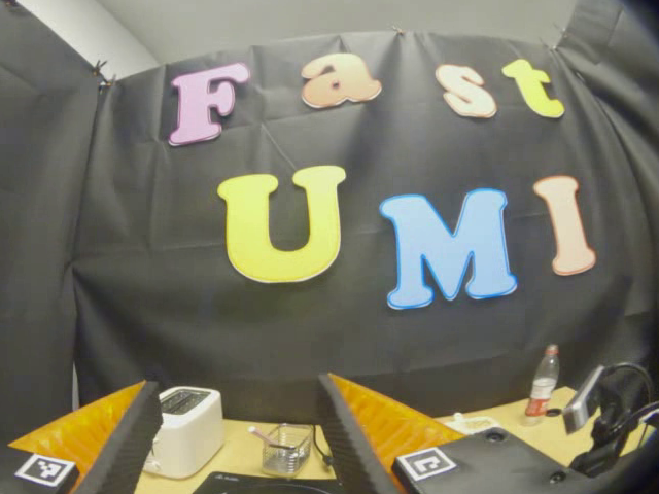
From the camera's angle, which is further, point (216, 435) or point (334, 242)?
point (334, 242)

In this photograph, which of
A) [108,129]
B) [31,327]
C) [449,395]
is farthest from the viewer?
[108,129]

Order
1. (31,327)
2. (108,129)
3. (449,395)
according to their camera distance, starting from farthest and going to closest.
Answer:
(108,129), (449,395), (31,327)

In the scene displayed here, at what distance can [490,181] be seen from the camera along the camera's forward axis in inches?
36.10

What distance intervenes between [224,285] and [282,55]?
0.954 metres

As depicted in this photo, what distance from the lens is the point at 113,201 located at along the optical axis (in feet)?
2.859

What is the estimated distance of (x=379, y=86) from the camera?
96.3cm

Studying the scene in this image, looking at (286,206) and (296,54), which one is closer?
(286,206)

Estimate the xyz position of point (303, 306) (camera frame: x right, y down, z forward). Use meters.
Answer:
(-0.063, 0.174, 0.845)

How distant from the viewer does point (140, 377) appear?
806mm

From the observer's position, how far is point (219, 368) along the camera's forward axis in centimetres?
81.9

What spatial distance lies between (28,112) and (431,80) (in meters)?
1.343

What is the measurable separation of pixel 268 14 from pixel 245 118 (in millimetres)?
1937

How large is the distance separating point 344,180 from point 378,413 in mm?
837

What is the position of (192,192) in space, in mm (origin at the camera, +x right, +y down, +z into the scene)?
(-402, -185, 902)

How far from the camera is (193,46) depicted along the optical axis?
87.97 inches

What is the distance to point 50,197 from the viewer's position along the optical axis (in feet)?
2.355

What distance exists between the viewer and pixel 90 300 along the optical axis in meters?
0.809

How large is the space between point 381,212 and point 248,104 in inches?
23.18

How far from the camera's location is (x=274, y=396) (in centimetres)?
81.6

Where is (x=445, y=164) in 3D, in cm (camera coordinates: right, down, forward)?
(36.2, -26.8, 92.3)

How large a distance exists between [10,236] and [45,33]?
0.947 m

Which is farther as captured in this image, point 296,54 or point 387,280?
point 296,54
